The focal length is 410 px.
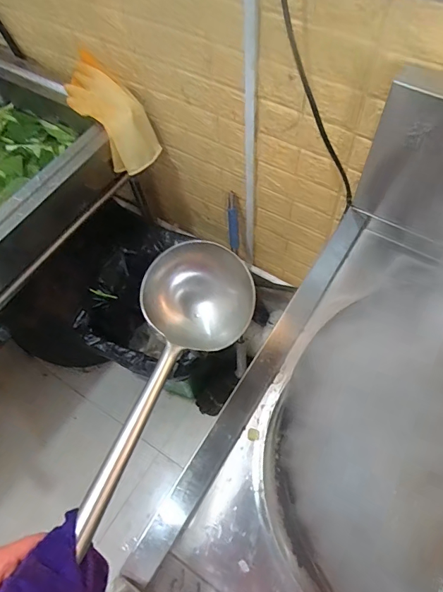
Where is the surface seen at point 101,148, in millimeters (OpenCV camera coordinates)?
(-252, -310, 864)

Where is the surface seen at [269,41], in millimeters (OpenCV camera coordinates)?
(77, -404, 656)

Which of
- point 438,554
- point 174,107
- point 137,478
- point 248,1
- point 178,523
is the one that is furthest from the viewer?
point 137,478

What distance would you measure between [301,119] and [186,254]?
421 mm

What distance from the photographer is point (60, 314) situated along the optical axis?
4.514 feet

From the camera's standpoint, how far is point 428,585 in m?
0.386

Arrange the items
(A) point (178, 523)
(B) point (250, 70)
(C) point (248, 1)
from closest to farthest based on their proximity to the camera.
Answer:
1. (A) point (178, 523)
2. (C) point (248, 1)
3. (B) point (250, 70)

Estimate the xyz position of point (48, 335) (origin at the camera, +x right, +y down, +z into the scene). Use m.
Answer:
(-0.577, 0.133, 1.374)

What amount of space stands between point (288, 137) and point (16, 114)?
2.380 ft

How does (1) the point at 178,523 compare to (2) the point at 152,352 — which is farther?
(2) the point at 152,352

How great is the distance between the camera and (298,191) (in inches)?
35.23

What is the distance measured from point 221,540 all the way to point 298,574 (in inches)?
4.19

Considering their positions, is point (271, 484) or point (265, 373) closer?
point (271, 484)

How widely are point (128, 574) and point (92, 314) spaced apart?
63.7cm

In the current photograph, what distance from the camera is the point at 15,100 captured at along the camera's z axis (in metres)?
0.990

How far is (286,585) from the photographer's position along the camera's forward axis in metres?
0.519

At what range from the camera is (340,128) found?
2.315ft

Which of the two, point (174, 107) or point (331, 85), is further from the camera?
point (174, 107)

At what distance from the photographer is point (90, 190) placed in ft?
3.118

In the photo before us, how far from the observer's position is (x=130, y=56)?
0.847 m

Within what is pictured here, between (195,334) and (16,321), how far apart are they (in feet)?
3.480

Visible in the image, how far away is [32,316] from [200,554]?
1.014m

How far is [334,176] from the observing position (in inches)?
31.71
